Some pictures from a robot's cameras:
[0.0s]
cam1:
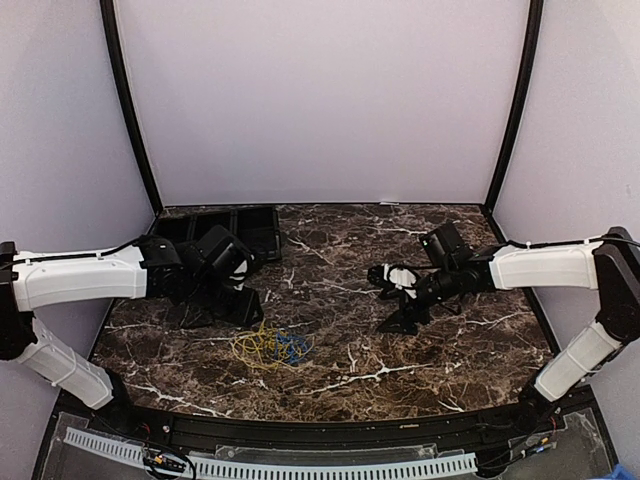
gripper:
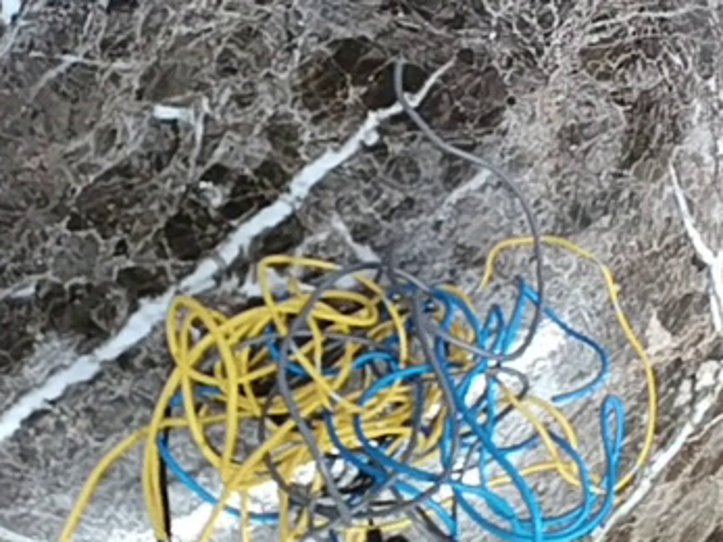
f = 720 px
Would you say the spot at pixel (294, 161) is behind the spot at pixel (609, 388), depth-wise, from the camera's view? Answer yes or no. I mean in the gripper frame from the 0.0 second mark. no
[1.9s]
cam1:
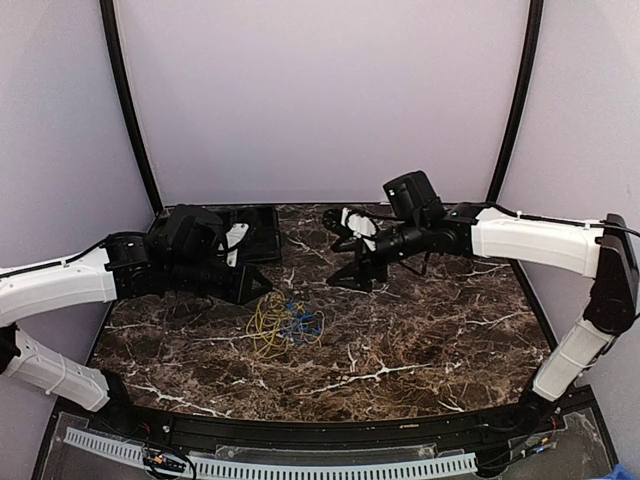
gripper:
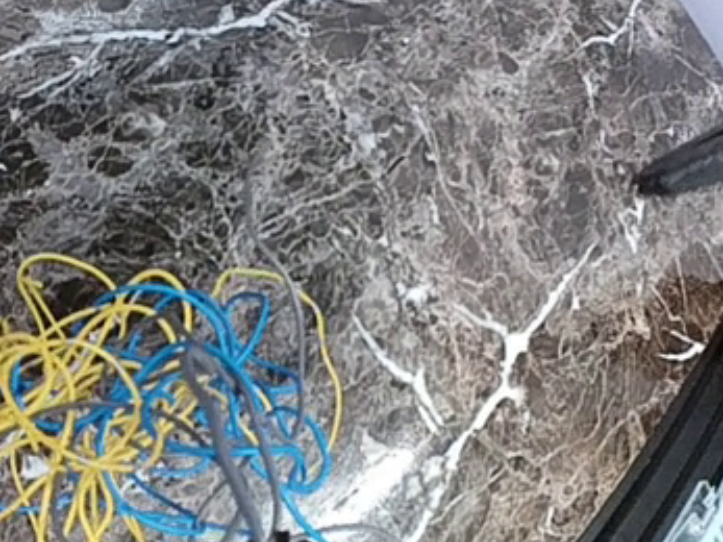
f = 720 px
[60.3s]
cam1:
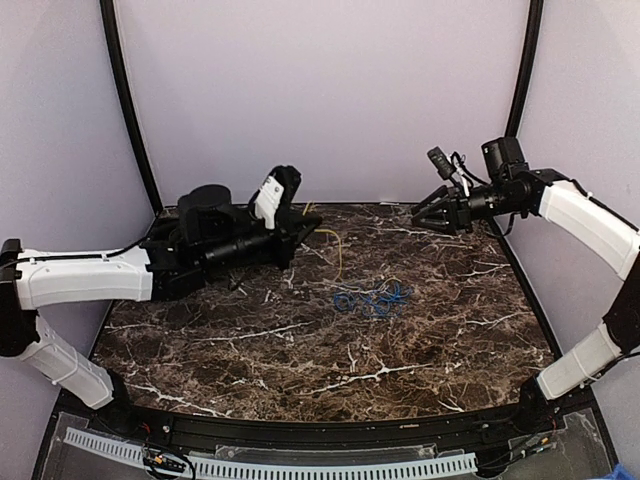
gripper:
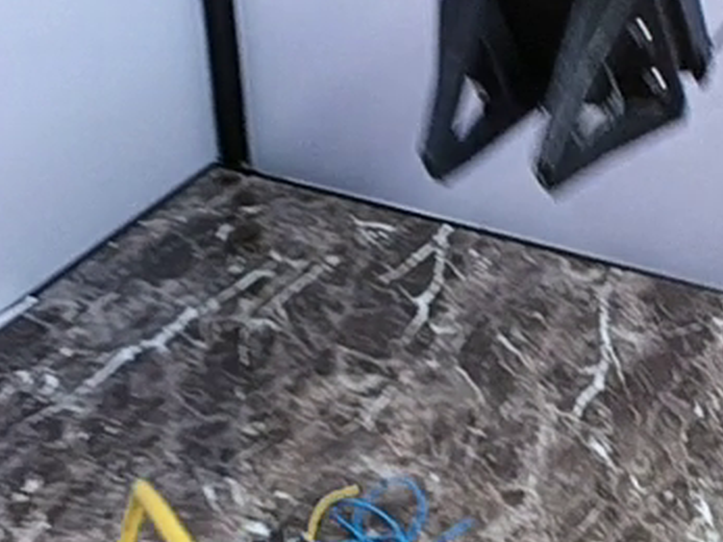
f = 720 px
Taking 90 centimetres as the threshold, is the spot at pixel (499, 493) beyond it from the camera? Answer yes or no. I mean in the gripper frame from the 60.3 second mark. no
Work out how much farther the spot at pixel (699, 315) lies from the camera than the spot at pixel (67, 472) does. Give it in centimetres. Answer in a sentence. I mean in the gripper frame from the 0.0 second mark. The depth gap between the spot at pixel (67, 472) and the farther spot at pixel (699, 315) is 7.5 centimetres.
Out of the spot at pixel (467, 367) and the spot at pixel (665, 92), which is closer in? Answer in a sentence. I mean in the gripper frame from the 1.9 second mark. Of the spot at pixel (467, 367) and the spot at pixel (665, 92), the shallower in depth is the spot at pixel (467, 367).
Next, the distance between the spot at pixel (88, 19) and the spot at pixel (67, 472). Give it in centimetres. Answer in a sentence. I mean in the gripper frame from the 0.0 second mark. The distance from the spot at pixel (88, 19) to the spot at pixel (67, 472) is 12.6 centimetres.
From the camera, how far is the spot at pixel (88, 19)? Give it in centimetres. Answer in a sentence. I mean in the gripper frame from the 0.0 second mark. The distance between the lens and the spot at pixel (88, 19) is 17.6 centimetres.
